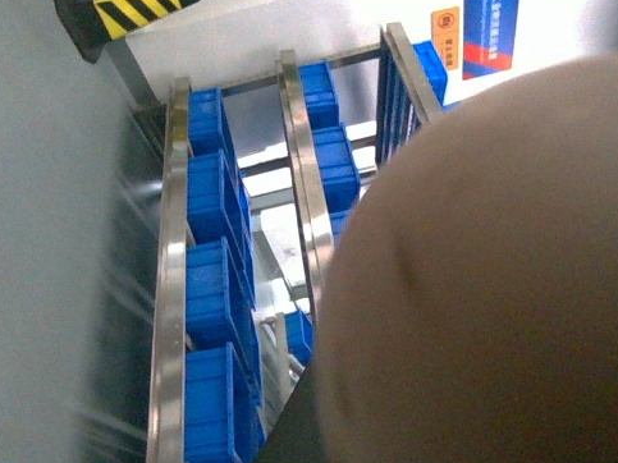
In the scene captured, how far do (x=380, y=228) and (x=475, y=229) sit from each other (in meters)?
0.015

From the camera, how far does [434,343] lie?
0.065 meters

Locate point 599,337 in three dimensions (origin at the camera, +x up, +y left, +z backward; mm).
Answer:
(-12, -33, -57)

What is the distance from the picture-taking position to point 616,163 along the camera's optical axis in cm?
6.0

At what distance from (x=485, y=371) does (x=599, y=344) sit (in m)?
0.013

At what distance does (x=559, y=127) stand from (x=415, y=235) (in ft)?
0.077

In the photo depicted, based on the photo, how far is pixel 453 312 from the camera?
0.064 metres

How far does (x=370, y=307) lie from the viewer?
73 mm

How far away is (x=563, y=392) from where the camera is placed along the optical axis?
58 mm

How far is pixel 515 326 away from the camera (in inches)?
2.37

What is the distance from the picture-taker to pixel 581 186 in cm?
6.1

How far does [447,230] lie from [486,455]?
1.10 inches

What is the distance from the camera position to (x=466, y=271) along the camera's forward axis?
6.5 centimetres

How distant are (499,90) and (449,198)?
21 mm

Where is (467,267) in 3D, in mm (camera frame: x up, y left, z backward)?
(-5, -20, -65)

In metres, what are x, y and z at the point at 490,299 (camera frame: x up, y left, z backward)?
(-0.008, -0.022, -0.062)

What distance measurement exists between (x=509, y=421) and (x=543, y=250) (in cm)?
2.1

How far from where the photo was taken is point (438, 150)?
2.96 inches
